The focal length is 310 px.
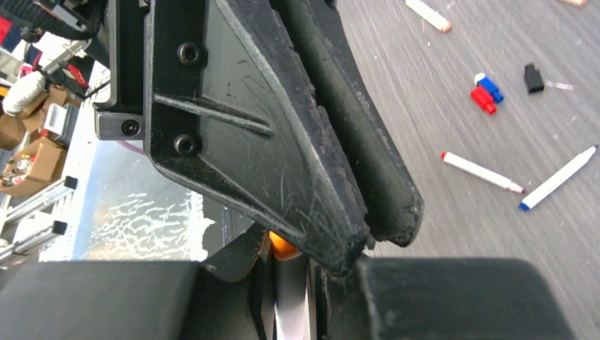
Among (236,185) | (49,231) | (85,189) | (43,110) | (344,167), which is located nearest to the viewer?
(344,167)

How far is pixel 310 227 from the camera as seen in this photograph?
0.228 ft

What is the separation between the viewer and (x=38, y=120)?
2871 mm

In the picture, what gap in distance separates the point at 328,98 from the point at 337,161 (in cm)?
2.6

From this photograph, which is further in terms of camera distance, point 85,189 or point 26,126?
point 26,126

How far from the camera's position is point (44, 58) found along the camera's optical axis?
1172 millimetres

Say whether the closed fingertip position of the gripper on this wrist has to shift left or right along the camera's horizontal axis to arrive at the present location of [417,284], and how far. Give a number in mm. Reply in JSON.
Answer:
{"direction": "right", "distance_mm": 16}

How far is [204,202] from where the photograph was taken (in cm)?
49.8

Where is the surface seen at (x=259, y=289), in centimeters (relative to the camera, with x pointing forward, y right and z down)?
(8.2, -1.0, 3.1)

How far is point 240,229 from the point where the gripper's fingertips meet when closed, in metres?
0.31

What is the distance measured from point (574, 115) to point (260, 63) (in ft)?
1.20

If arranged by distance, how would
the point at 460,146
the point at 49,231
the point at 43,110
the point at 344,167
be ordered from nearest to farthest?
the point at 344,167 < the point at 460,146 < the point at 49,231 < the point at 43,110

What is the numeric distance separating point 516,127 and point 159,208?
542 mm

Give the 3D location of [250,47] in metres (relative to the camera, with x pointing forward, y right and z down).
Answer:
(0.073, -0.011, -0.030)

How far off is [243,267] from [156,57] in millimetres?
68

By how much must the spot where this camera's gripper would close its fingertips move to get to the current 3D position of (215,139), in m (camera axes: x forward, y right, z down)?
(-0.053, -0.023, -0.029)

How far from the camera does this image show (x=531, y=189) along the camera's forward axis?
0.963 ft

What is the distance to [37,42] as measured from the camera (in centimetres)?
118.6

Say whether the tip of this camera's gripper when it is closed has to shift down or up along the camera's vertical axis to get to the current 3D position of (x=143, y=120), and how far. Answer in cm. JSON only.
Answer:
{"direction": "up", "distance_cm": 3.7}

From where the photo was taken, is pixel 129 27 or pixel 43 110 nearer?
pixel 129 27

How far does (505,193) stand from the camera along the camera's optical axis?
0.30m

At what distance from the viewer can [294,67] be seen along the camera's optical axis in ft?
0.24

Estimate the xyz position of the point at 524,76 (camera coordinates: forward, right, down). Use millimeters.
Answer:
(333, 252, -107)

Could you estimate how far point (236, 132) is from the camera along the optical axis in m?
0.09

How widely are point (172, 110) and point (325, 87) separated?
2.00 inches

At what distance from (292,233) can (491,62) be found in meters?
0.40

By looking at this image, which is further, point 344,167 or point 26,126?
point 26,126
